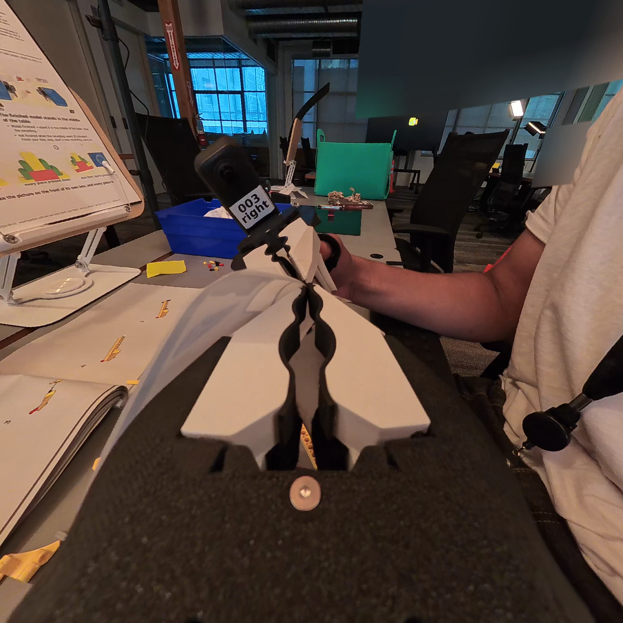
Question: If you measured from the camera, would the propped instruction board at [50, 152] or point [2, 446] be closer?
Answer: Point [2, 446].

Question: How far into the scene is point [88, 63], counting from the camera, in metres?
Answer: 3.659 metres.

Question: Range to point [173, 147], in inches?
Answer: 54.4 inches.

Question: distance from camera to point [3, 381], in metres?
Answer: 0.287 metres.

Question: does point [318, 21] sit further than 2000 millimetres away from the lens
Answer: Yes.

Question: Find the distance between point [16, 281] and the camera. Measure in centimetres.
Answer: 187.5 centimetres.

